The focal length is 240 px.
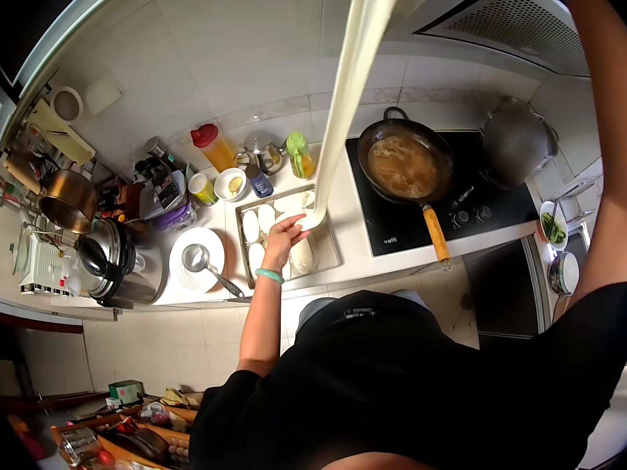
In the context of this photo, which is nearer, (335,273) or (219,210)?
(335,273)

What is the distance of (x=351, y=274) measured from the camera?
71.0 centimetres

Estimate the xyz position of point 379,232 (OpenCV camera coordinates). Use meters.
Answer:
(0.201, -0.009, 0.720)

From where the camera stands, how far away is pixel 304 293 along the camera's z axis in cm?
150.9

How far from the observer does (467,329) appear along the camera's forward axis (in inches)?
49.19

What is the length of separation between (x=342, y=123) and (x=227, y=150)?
0.653 metres

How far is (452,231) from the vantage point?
100.4cm

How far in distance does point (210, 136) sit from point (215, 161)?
11.7 centimetres

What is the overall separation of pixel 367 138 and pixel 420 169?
7.79 inches

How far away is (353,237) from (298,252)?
178mm

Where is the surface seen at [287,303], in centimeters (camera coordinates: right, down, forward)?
(-16.7, 43.4, 148.5)

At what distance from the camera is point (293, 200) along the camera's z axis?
787 mm

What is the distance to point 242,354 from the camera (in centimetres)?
41.4

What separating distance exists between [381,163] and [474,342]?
1288 mm

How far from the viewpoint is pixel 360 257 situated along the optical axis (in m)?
0.720

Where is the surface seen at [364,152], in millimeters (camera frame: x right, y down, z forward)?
(158, -256, 705)

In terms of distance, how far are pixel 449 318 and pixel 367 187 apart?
118.0 centimetres

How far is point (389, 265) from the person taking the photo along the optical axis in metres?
0.706

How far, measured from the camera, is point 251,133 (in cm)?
72.3
